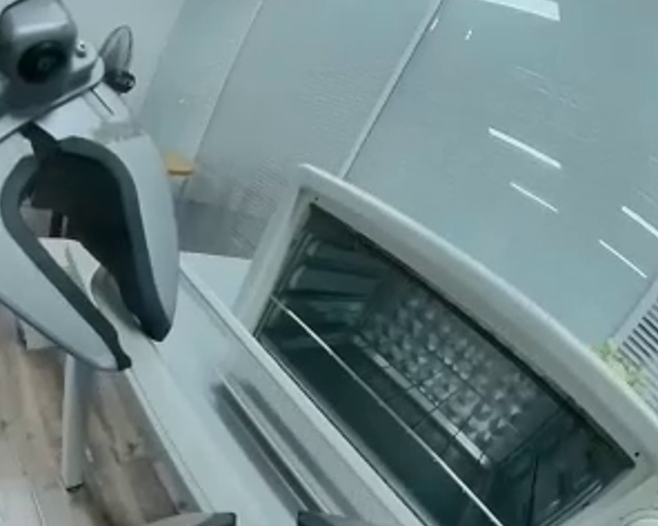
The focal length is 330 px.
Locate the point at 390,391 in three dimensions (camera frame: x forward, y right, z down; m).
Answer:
(0.447, 0.090, 0.175)

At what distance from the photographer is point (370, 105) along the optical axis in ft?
4.53

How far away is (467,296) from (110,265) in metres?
0.22

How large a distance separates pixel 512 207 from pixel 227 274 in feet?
2.91

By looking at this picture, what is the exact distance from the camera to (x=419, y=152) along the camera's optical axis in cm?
124.7

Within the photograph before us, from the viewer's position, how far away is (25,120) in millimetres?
94

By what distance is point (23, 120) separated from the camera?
0.09m

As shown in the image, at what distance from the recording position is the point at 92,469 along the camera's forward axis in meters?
0.73

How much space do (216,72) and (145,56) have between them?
3.331 feet

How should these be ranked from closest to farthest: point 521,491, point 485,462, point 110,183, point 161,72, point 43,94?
1. point 43,94
2. point 110,183
3. point 521,491
4. point 485,462
5. point 161,72

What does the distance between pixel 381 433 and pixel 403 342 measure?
188 mm

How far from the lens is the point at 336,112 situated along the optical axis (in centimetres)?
146.7

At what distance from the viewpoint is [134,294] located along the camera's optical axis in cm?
13.1

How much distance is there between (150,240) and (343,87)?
1534 mm

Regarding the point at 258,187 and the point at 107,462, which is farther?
the point at 258,187

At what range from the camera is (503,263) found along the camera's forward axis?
104.5 centimetres

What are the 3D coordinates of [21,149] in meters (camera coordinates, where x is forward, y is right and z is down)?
(0.094, -0.108, -0.049)

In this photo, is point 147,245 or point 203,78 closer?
point 147,245

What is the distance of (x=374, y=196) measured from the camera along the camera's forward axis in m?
1.33

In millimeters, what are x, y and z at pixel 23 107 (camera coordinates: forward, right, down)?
(93, -106, -65)

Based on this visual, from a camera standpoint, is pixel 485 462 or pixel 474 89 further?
pixel 474 89

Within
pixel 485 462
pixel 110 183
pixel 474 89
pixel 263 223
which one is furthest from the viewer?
pixel 263 223

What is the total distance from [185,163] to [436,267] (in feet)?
6.05
